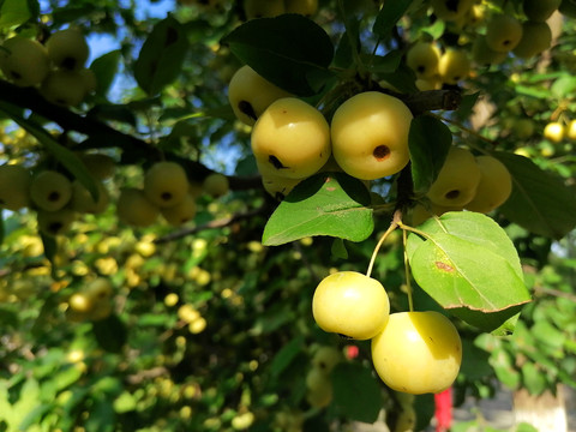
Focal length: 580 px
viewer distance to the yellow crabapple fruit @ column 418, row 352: 6.8 inches
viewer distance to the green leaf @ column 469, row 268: 6.5 inches
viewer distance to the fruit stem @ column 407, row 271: 7.4 inches
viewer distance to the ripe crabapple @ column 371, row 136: 6.8 inches
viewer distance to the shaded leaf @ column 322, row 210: 7.2 inches
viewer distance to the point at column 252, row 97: 7.8 inches
